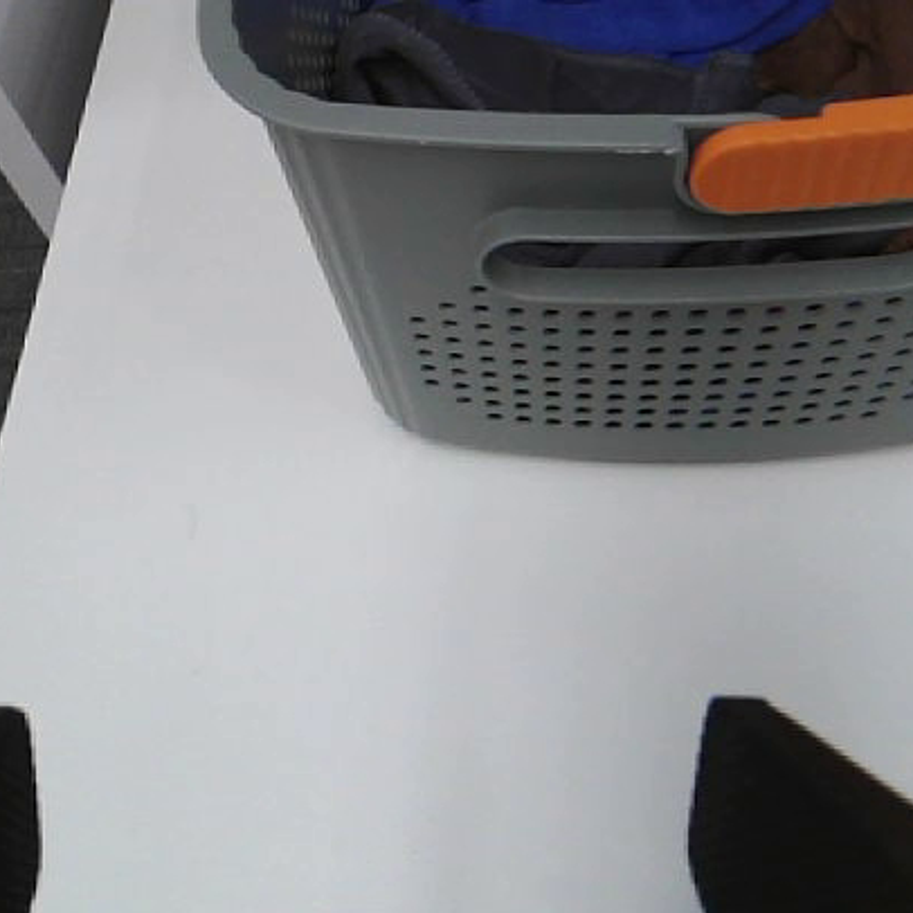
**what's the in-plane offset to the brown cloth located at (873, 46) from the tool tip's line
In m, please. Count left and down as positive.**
(-0.194, -0.079)

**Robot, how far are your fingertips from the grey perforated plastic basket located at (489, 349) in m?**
0.238

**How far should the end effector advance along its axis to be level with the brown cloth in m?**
0.340

